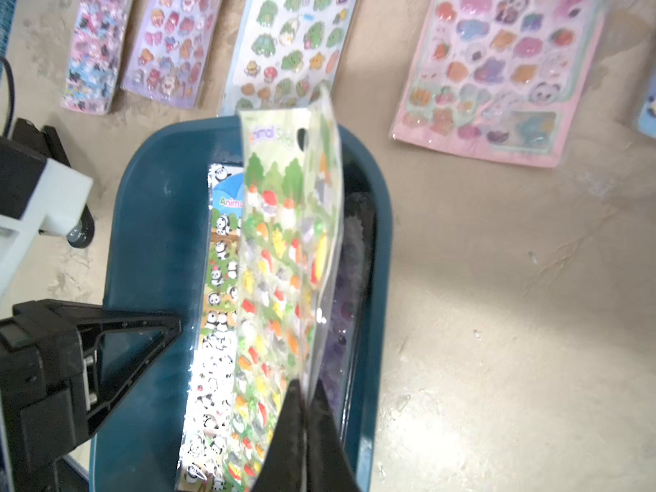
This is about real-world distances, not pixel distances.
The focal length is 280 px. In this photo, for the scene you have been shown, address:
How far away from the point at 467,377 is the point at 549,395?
0.041m

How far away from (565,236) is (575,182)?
0.030 metres

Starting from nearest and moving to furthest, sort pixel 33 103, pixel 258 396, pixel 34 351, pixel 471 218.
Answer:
pixel 34 351 → pixel 258 396 → pixel 471 218 → pixel 33 103

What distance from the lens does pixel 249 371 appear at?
0.555 feet

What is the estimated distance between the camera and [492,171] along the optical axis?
0.599ft

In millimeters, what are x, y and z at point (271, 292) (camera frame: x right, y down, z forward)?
(-31, 23, 147)

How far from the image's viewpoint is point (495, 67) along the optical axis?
0.183 m

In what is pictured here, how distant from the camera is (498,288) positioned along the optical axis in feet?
0.587

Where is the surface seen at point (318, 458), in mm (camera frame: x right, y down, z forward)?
(-2, 46, 65)

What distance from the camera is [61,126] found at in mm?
300

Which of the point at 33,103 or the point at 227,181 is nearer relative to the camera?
the point at 227,181

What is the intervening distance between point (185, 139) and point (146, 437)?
0.653 feet

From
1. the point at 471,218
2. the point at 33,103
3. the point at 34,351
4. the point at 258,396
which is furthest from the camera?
the point at 33,103

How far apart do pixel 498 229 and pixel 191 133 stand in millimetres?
199

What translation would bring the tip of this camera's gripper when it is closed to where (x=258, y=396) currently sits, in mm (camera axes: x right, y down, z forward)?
(-35, 34, 68)

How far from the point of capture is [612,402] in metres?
0.163

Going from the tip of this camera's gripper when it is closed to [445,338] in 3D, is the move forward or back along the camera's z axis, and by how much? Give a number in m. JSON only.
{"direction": "forward", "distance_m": 0.090}

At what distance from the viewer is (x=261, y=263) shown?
0.149m

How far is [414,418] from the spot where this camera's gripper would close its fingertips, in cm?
12.6

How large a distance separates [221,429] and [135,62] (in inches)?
12.87

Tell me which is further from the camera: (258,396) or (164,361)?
(164,361)

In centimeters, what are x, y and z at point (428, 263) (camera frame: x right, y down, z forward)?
(6.5, 1.1, 19.0)

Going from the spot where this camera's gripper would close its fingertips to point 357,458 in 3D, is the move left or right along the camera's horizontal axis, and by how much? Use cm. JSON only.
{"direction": "right", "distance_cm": 2.0}

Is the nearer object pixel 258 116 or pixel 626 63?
pixel 258 116

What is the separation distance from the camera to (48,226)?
0.128 metres

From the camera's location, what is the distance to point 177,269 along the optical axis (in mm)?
203

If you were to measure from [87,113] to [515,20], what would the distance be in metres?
0.401
